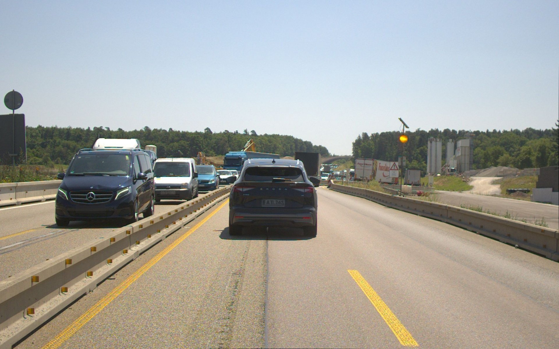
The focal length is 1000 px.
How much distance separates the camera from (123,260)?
549 inches

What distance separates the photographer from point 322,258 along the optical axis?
16.1 m

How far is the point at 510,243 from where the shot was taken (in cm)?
2127

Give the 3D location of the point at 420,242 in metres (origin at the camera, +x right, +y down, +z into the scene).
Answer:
(2.95, 1.46, 20.55)

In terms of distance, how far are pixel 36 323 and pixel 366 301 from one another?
13.0 ft

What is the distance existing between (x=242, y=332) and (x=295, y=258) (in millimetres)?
7149

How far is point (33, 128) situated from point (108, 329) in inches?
1261

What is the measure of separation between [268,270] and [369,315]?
4.15m

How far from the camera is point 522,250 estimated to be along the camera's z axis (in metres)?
19.7

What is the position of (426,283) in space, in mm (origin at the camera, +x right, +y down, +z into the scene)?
(1942, 1456, 12975)

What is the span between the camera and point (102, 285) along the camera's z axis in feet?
38.4

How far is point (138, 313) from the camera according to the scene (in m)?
10.0

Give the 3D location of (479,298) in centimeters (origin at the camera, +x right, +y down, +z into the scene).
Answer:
(235, 148, 1162)

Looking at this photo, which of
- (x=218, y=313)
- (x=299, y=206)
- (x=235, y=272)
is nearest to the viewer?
(x=218, y=313)

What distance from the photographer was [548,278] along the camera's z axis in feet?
47.4

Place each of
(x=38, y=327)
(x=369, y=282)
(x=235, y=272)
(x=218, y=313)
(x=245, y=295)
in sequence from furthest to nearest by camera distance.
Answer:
(x=235, y=272)
(x=369, y=282)
(x=245, y=295)
(x=218, y=313)
(x=38, y=327)

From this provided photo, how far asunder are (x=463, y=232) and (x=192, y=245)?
8.64 meters

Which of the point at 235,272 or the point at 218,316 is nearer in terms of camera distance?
the point at 218,316

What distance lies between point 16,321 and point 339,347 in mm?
2647

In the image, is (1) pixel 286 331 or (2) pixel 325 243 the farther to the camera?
(2) pixel 325 243

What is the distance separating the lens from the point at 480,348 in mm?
8379

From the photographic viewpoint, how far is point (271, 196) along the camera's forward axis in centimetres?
1914

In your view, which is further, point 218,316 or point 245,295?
point 245,295
